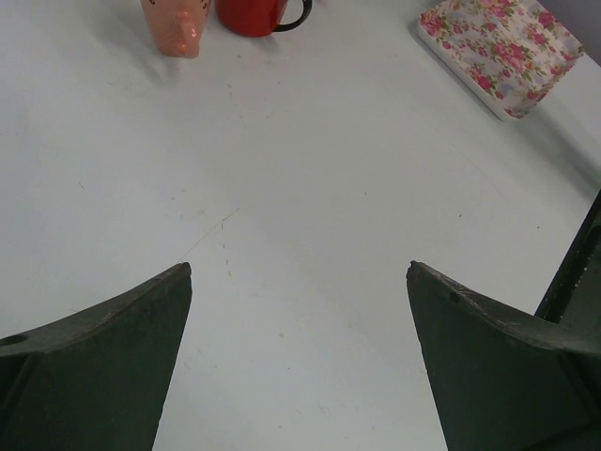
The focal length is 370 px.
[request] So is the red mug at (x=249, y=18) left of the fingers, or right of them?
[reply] Left
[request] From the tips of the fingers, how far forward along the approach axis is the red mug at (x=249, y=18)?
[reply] 37.3cm
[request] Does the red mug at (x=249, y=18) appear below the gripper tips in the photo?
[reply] No
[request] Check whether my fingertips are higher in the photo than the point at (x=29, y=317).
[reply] Yes
